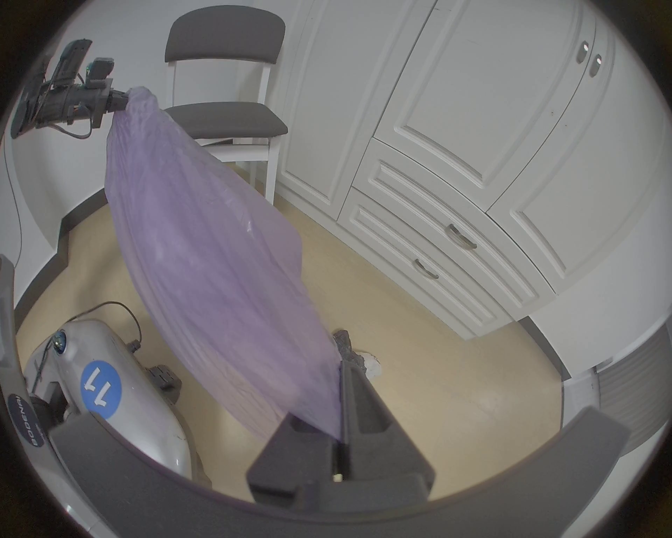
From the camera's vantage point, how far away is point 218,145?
1.023ft

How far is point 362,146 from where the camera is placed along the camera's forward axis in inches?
19.72

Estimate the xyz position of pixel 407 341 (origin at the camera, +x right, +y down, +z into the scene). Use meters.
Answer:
(0.268, 0.267, 0.622)

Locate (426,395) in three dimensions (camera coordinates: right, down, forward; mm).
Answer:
(317, 439, 517)

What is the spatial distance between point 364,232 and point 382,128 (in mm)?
370

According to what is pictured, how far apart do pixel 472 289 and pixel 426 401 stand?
0.425m

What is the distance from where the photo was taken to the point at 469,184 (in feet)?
1.289

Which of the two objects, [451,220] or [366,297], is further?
[366,297]

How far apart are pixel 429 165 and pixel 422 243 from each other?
252mm

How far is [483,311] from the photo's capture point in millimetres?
563

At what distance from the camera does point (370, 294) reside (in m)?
0.698

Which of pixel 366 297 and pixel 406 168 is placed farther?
pixel 366 297

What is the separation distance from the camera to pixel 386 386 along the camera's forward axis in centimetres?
50.5

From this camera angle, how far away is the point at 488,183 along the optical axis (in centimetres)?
36.2

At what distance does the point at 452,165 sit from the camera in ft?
1.291

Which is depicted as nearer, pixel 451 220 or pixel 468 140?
pixel 468 140

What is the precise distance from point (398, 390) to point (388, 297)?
0.348 m

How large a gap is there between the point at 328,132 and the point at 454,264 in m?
0.617

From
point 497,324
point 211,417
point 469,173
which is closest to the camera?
point 211,417

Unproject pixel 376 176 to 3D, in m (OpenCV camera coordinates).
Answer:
(0.132, -0.297, 0.532)

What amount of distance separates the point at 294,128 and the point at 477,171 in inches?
25.13

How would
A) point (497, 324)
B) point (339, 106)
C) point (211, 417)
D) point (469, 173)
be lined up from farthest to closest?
point (497, 324) → point (339, 106) → point (469, 173) → point (211, 417)

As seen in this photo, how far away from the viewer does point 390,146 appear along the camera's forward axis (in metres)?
0.455
